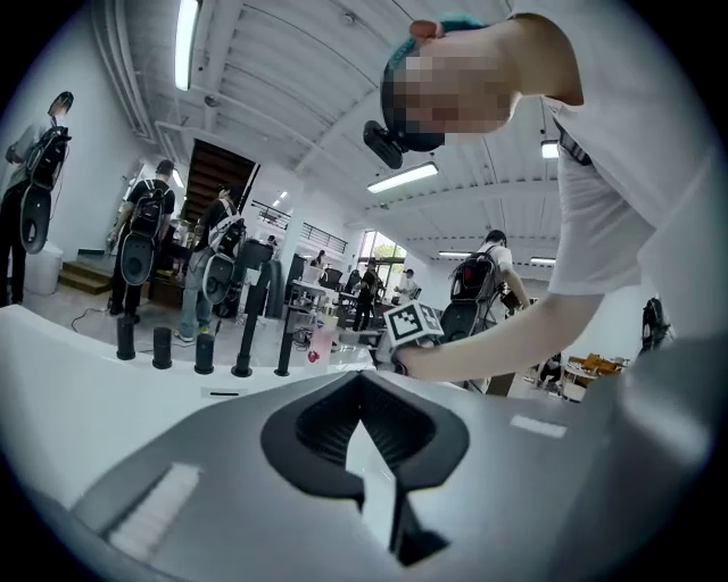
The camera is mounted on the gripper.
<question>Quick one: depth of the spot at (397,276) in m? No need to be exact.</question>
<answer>About 4.9m from the camera.</answer>
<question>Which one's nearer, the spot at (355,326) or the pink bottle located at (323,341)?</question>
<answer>The pink bottle located at (323,341), by the look of it.</answer>
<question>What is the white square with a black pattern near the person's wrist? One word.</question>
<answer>Marker</answer>
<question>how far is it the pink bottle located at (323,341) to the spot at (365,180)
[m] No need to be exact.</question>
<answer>It comes to 3.3m.</answer>
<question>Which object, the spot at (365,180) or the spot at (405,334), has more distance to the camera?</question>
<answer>My answer is the spot at (365,180).</answer>
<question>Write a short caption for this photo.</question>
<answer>A fisheye gripper view of a person in a white T-shirt leaning over a white surface in a busy workshop.</answer>
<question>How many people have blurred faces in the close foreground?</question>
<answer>There is one person with a blurred face in the close foreground.</answer>
